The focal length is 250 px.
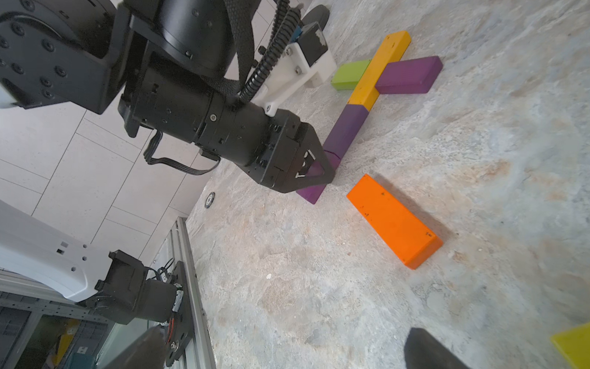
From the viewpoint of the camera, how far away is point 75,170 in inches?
23.49

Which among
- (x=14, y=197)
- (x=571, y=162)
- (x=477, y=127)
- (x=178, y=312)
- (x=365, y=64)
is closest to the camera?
(x=571, y=162)

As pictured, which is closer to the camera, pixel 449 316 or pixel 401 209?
pixel 449 316

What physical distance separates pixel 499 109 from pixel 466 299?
5.33 inches

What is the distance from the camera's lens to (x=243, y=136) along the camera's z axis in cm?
23.7

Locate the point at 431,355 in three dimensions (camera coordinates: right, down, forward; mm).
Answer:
(42, 50, 77)

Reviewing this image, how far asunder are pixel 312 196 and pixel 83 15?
24.3 cm

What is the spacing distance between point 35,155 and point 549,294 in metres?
0.864

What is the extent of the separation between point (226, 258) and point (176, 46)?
0.317 m

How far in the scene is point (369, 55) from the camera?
36.5 cm

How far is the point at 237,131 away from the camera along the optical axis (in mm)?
233

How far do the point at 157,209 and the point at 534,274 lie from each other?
0.779 meters

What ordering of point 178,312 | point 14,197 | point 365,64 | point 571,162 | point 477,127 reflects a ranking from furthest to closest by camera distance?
1. point 14,197
2. point 178,312
3. point 365,64
4. point 477,127
5. point 571,162

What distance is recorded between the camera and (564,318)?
12.7cm

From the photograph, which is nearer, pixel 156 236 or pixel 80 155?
pixel 80 155

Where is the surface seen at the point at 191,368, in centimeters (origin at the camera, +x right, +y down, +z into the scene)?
(-14.7, 24.5, 33.4)

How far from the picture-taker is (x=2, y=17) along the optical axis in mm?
144

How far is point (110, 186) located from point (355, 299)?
69.8cm

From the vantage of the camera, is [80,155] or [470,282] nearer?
[470,282]

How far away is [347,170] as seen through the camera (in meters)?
0.290

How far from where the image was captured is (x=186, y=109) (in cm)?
20.9

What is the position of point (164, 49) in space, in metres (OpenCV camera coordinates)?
(-0.093, -0.089, 0.175)

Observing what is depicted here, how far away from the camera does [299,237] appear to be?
0.298 meters
